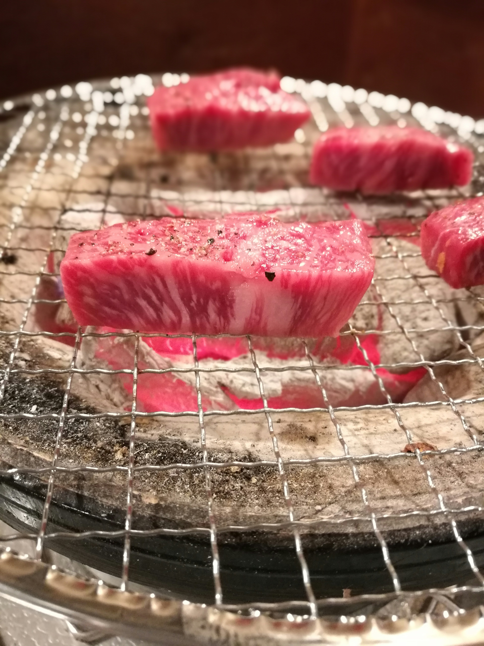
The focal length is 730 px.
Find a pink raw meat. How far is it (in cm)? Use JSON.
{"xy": [218, 276], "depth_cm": 16.7}
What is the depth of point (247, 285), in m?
0.168
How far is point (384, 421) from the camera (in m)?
0.165
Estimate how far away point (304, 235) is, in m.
0.178
